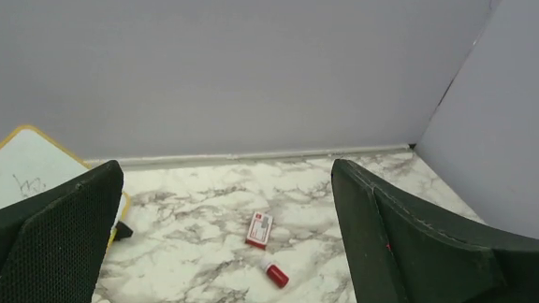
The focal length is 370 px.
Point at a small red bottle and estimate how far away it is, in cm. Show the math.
Position in the image: (271, 269)
Edges: (261, 259), (286, 285)
Apparent size = √((286 − 261)² + (285 − 259)²) = 36 px
Real size ≈ 5.9 cm
Distance from the camera = focal length × real size / apparent size = 370 × 5.9 / 36 = 60.6 cm
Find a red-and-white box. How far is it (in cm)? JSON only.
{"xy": [261, 224], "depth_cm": 65.8}
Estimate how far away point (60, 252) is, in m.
0.097
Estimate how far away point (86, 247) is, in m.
0.114
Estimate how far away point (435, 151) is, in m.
0.992
